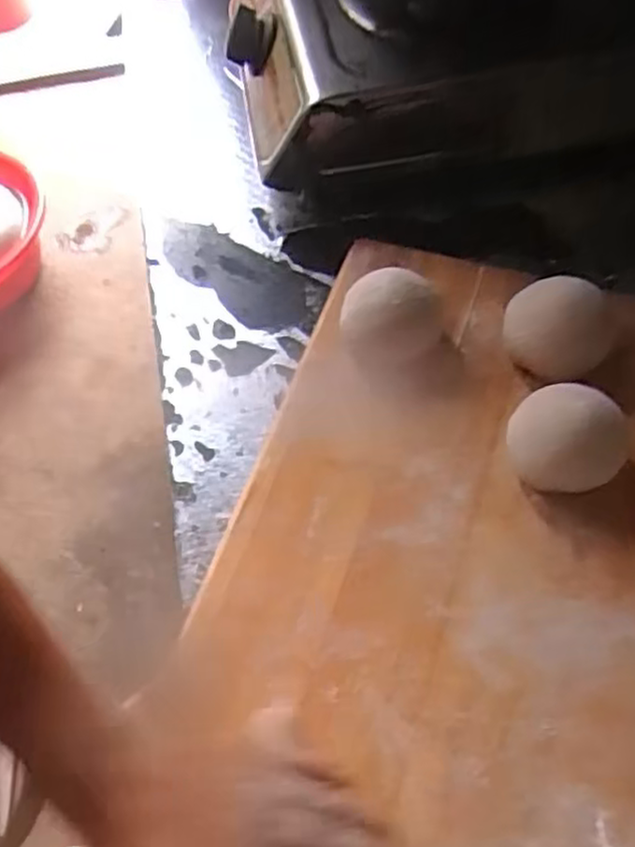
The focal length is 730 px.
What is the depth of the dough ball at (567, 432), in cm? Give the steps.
Opposite edges: (505, 438), (628, 438)
Real size ≈ 7.9 cm
Size in pixels = 628 − 505 = 123 px
Distance = focal length × real size ÷ size in pixels = 730 × 7.9 ÷ 123 = 46.9 cm
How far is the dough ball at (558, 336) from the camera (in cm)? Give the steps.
Opposite edges: (502, 329), (613, 329)
Real size ≈ 7.9 cm
Size in pixels = 613 − 502 = 111 px
Distance = focal length × real size ÷ size in pixels = 730 × 7.9 ÷ 111 = 52.0 cm
